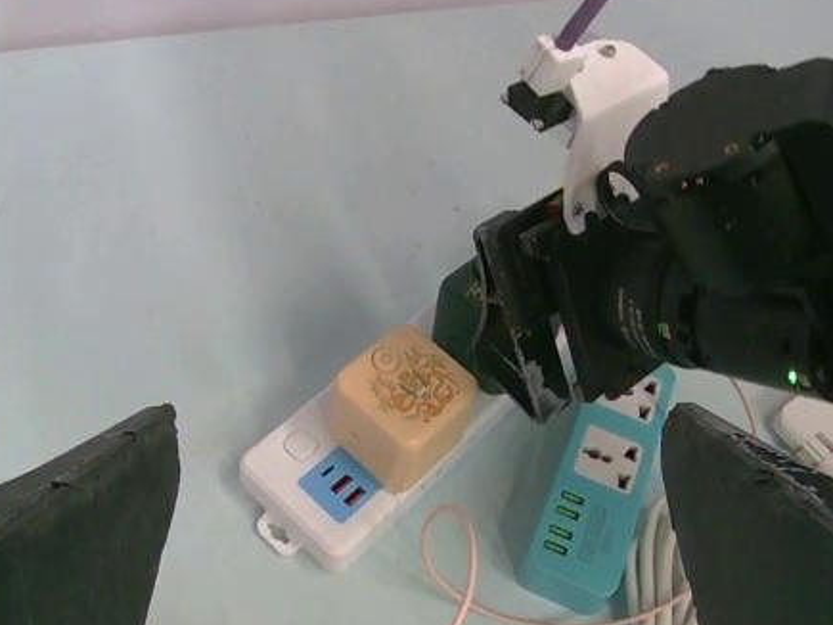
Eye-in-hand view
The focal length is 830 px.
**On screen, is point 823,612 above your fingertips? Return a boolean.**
false

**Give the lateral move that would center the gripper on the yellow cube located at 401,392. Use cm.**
left: 1.1 centimeters

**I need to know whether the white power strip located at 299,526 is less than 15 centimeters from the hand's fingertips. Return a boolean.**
false

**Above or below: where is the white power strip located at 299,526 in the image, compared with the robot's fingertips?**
below

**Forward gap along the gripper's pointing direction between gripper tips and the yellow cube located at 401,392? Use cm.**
15.4 centimeters

